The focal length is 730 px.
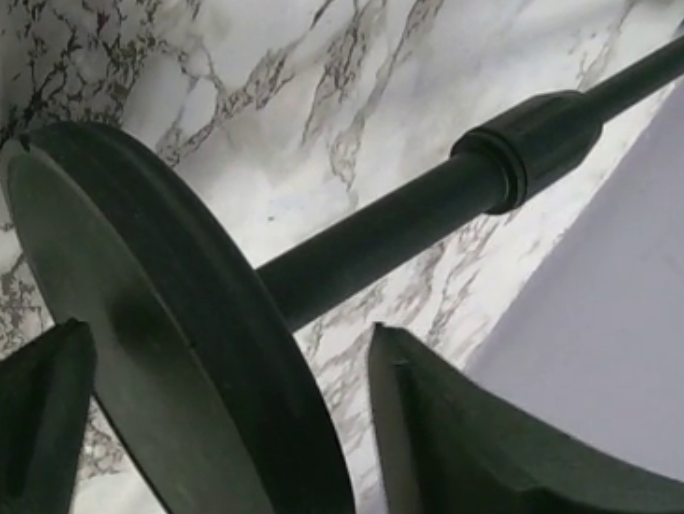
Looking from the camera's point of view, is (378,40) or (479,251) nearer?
(378,40)

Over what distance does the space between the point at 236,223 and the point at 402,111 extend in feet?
0.22

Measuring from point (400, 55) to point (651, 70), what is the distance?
0.265ft

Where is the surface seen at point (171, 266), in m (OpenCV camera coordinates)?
(-0.023, 0.001, 0.098)

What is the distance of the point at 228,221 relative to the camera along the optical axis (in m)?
0.23

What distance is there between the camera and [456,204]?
0.18m

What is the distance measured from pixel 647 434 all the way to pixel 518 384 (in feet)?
0.33

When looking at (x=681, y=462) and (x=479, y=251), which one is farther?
(x=681, y=462)

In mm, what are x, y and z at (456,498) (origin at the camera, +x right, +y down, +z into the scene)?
(14, 29, 91)

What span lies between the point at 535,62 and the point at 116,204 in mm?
209

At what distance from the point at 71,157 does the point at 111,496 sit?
0.928ft

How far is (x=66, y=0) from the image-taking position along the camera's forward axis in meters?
0.14

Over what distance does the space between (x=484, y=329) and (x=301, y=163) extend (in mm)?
326

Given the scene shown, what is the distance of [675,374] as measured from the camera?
0.45 meters

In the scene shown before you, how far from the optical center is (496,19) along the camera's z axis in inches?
9.24

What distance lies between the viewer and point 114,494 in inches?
13.64

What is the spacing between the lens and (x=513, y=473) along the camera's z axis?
0.08 meters

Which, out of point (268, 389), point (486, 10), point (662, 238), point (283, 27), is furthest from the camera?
point (662, 238)

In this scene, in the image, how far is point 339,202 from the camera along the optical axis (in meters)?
0.26

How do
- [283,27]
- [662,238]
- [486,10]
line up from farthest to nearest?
[662,238] → [486,10] → [283,27]

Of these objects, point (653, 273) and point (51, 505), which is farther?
point (653, 273)

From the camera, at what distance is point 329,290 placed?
0.16 m

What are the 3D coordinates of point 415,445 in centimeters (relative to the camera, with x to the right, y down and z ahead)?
(1.1, 2.9, 11.4)
